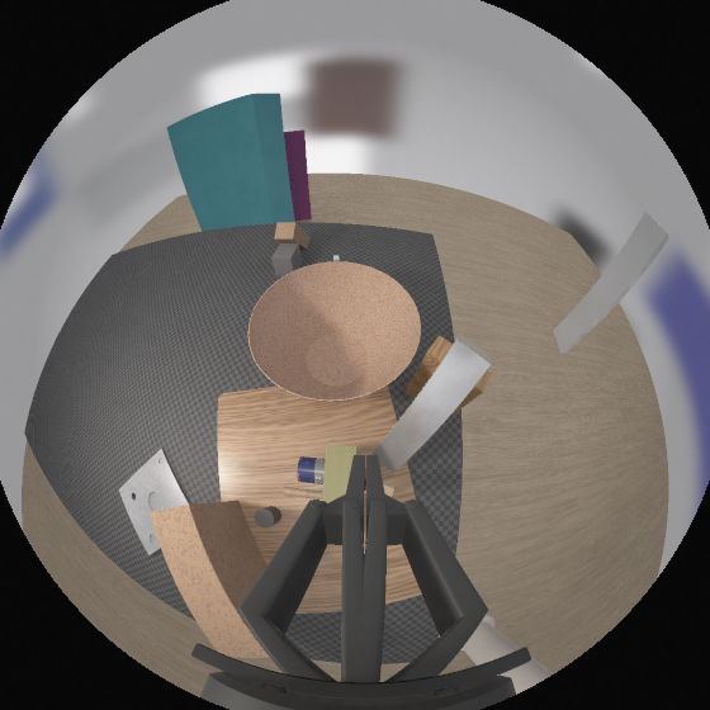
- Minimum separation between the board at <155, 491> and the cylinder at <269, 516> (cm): 12.6
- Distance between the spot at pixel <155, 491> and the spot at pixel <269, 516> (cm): 25.9
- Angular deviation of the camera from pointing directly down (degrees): 30
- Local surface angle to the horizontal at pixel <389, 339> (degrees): 58
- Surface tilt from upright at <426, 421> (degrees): 35
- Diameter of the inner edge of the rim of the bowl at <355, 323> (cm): 24.9
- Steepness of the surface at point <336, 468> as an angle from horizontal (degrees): 0
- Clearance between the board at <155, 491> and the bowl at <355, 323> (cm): 28.8
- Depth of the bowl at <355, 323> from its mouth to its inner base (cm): 12.3
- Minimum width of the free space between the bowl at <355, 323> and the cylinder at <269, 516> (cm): 17.7
